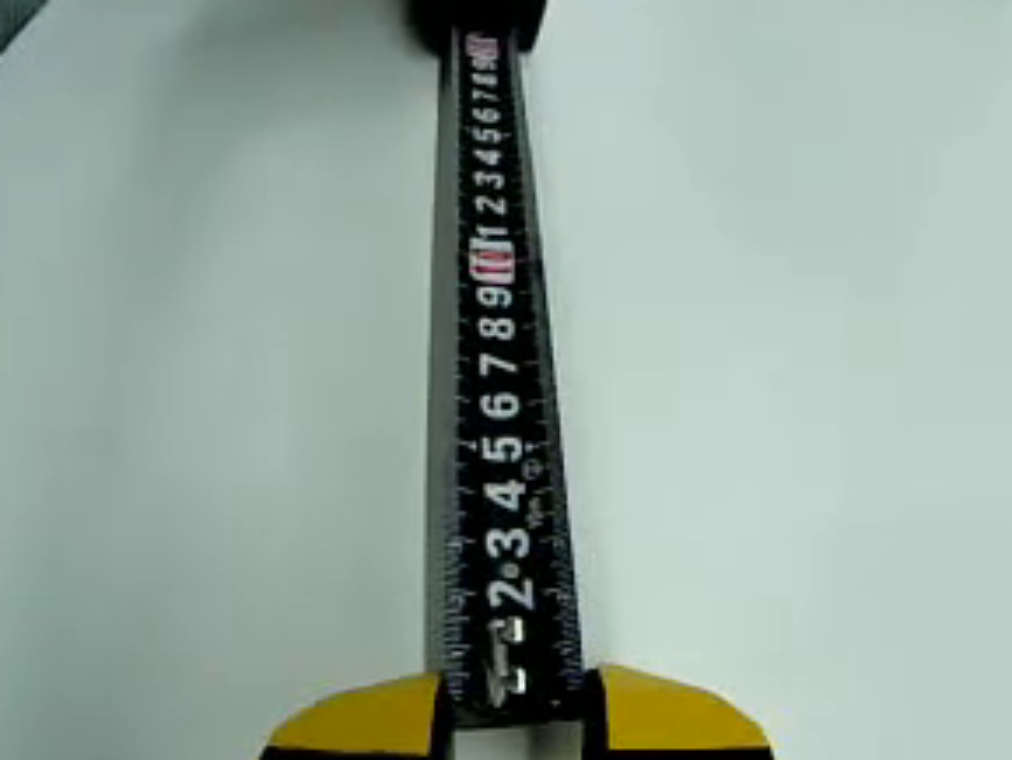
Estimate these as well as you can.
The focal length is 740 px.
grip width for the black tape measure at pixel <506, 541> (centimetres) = 2.5
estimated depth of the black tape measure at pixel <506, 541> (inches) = 5.3
